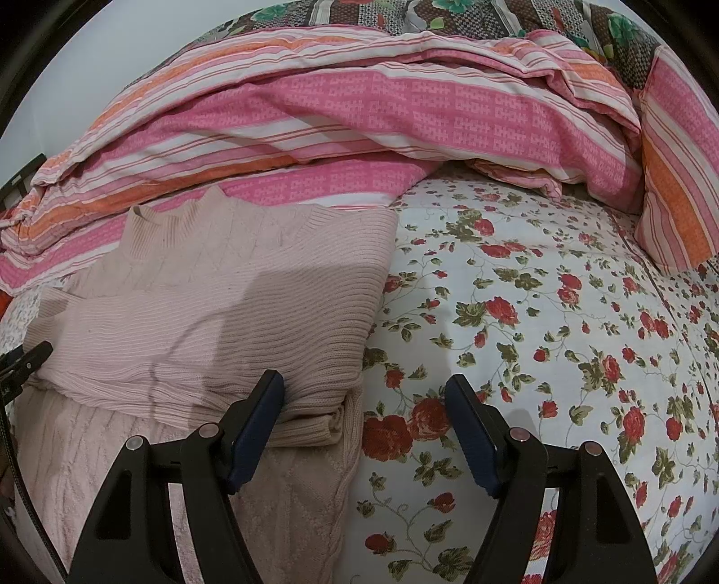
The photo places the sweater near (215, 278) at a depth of 6.5 inches.
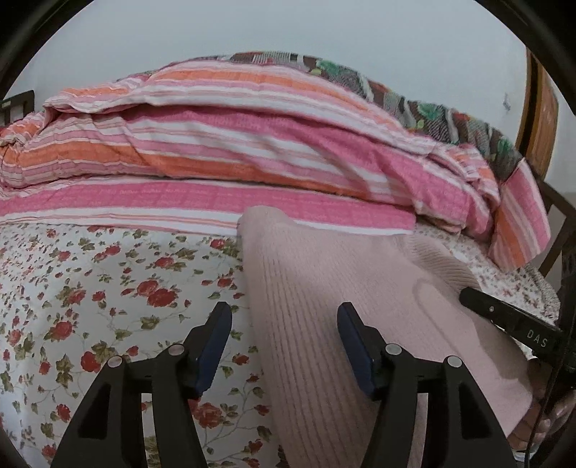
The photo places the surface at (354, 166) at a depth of 12.1 inches.
